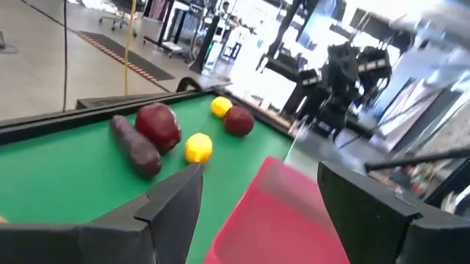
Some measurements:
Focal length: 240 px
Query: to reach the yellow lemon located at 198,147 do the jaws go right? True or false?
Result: False.
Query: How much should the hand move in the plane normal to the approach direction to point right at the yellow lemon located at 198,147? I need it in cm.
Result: 7.6 centimetres left; 10.2 centimetres down.
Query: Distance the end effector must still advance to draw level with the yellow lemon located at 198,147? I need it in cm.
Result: About 27.5 centimetres.
